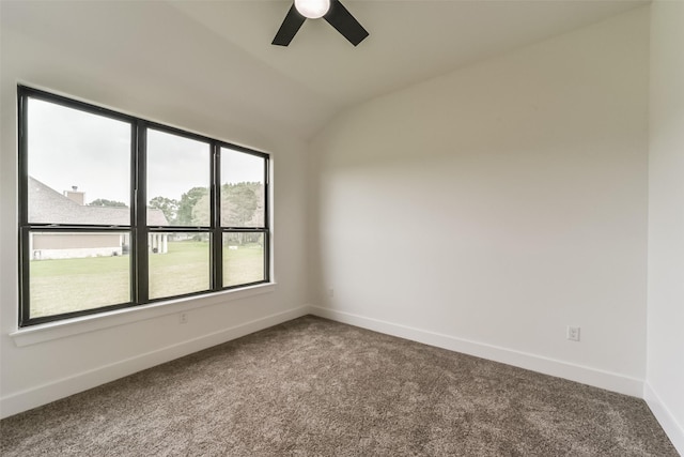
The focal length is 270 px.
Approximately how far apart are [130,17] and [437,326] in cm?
386

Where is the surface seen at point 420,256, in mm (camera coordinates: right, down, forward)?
(899, 318, 3105)

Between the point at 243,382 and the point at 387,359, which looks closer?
the point at 243,382

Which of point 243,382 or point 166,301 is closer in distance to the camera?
point 243,382

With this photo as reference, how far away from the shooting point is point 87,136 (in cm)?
225

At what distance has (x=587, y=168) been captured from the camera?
224 centimetres

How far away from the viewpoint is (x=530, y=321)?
8.13 ft

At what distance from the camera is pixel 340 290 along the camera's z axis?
150 inches

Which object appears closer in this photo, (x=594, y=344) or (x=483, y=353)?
(x=594, y=344)

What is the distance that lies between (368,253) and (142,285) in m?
2.43

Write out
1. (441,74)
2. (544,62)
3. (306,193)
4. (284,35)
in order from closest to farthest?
(284,35) < (544,62) < (441,74) < (306,193)

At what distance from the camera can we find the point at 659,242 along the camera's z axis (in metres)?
1.86

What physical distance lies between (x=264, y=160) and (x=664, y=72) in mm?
3735

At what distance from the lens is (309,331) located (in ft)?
11.1

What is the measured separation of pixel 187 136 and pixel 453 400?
3.46 meters

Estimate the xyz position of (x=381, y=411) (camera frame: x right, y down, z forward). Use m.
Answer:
(0.27, 1.28, 1.89)

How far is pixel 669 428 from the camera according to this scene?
166cm

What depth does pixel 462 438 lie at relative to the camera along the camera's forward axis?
5.43 feet

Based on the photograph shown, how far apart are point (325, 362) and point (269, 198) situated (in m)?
2.20

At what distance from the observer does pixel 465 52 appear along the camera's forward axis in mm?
2604

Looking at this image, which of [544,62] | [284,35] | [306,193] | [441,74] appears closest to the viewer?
[284,35]

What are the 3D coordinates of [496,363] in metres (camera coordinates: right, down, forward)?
(1.47, 1.28, 2.58)

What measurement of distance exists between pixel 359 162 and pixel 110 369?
3278 mm
